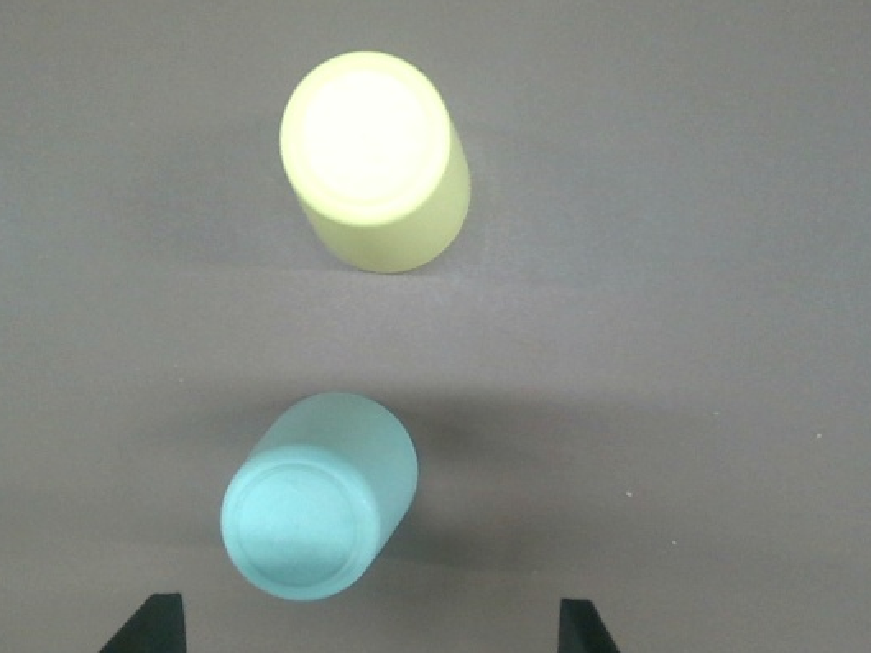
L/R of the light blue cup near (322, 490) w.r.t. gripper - Left
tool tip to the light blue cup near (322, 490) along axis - 5.5 cm
